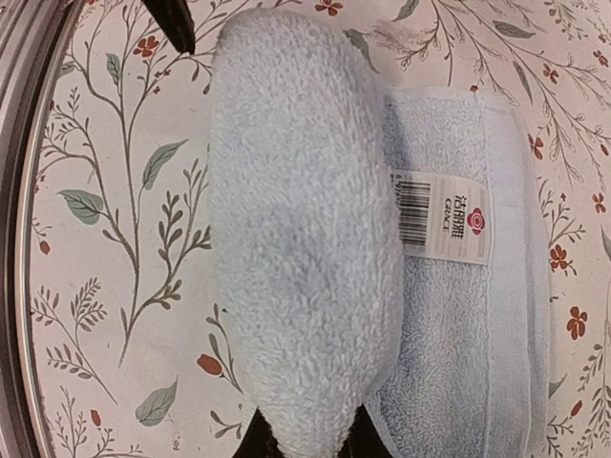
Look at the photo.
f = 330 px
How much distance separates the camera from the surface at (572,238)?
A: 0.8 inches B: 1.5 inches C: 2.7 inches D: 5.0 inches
D
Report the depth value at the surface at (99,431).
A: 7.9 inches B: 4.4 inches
B
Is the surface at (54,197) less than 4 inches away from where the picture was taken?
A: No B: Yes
A
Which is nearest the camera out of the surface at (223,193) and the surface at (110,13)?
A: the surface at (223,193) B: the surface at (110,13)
A
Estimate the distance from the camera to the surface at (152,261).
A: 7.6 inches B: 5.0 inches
B
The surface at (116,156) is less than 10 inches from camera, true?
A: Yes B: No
A
